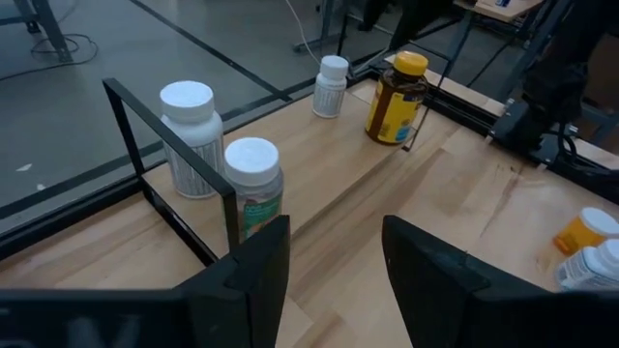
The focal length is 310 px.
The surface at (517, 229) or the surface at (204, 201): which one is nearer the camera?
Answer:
That would be the surface at (204, 201).
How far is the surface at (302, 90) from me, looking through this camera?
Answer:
Maybe 258.2 cm.
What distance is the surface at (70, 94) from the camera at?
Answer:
Its depth is about 201.4 cm.
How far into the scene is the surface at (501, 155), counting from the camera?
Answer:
Around 63.2 cm.
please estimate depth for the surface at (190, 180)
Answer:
That's 36.4 cm.
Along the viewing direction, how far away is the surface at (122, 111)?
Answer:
That's 33.7 cm.
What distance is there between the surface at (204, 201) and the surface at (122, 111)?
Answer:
13.4 cm
